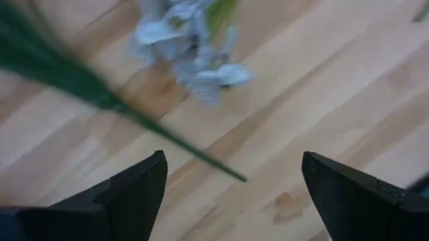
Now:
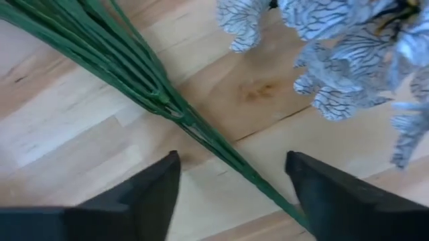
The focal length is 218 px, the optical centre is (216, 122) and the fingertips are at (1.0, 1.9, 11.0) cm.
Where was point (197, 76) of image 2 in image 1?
[128, 82]
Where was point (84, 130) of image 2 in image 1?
[53, 131]
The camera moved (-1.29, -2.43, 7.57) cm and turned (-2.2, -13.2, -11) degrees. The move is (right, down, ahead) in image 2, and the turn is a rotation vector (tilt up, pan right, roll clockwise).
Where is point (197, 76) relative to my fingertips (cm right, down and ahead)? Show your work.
Same point in image 1: (128, 82)
Lens distortion: small, but the parallax is too slight for a reliable depth
Depth ≈ 9.8 cm
Right of the camera = (x − centre x) × depth ÷ focal length = (197 − 216) × 9.8 ÷ 218 = -0.9 cm
Down from the camera = (y − centre y) × depth ÷ focal length = (76 − 122) × 9.8 ÷ 218 = -2.1 cm
From the fingertips = (right, down, depth) − fingertips = (-0.9, -2.1, 9.8) − (1.0, 1.9, 11.0) = (-1.9, -4.0, -1.2) cm
Would closing now pinch that exact spot? no
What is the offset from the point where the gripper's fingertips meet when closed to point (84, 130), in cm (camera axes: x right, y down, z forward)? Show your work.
Same point in image 1: (53, 131)
Lens distortion: small
With the camera's turn undone = (53, 131) rotated by (2.2, 13.2, 11) degrees = (122, 99)
Parallax in x = 122 − 84 = 38 px
Pixels from centre = 122 − 216 = -94 px
Depth = (focal length × move right − pixels from centre × move ahead) ÷ parallax = (218 × (-1.29) − (-94) × 7.57) ÷ 38 = (-281.22 − (-711.58)) ÷ 38 = 430.36 ÷ 38 = 11.3 cm
Right of the camera = (x − centre x) × depth ÷ focal length = (84 − 216) × 11.3 ÷ 218 = -6.8 cm
Down from the camera = (y − centre y) × depth ÷ focal length = (130 − 122) × 11.3 ÷ 218 = 0.4 cm
From the fingertips = (right, down, depth) − fingertips = (-6.8, 0.4, 11.3) − (1.0, 1.9, 11.0) = (-7.8, -1.5, 0.3) cm
Would closing now pinch that exact spot? no
